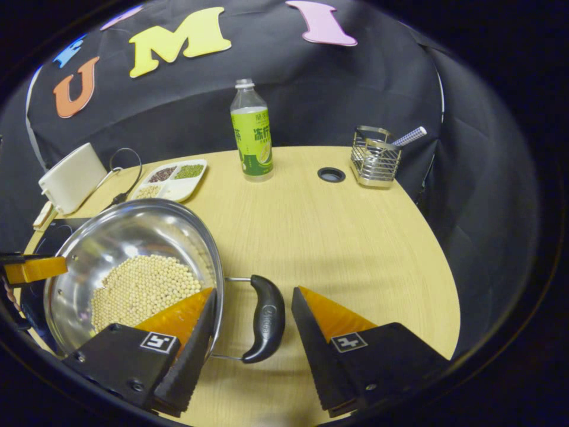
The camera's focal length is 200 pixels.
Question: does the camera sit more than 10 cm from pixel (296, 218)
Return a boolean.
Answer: true

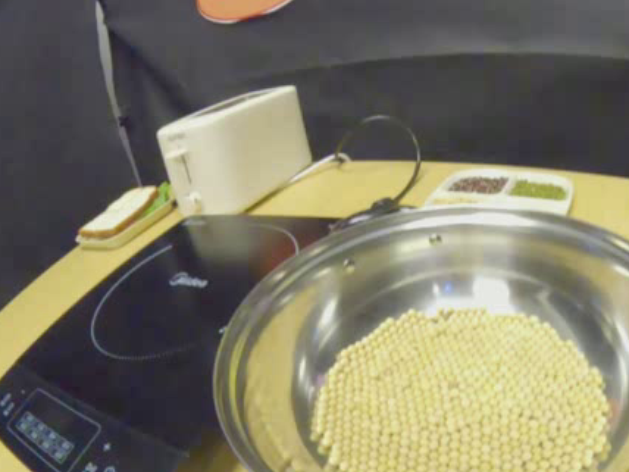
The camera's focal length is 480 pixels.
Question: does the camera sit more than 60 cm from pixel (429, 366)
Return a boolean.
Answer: false

